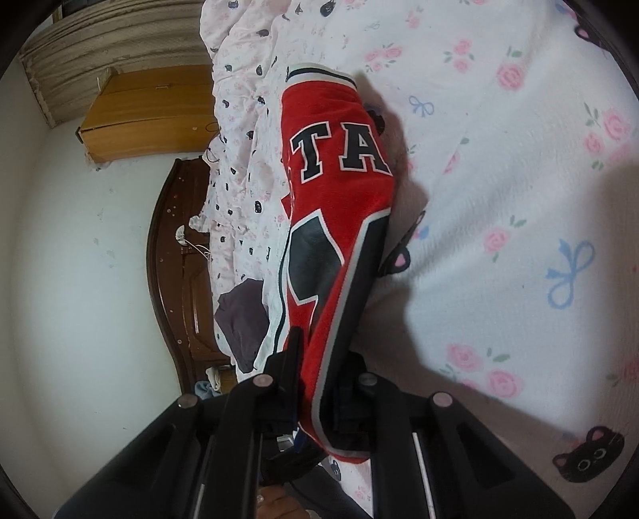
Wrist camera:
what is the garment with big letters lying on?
It's lying on a white bedsheet printed with roses, bows and black cats.
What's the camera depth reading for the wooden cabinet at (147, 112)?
Roughly 1.091 meters.
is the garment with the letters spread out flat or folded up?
It's folded up into a long, narrow shape.
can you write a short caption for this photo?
A gripper reaches toward a piece of clothing on a bed with a patterned sheet.
